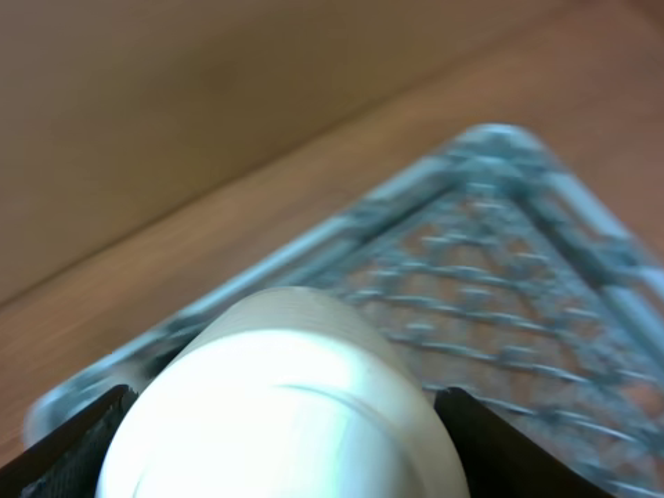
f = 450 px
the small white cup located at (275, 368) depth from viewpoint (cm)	7.2
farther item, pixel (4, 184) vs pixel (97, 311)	pixel (97, 311)
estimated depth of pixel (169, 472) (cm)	6.4
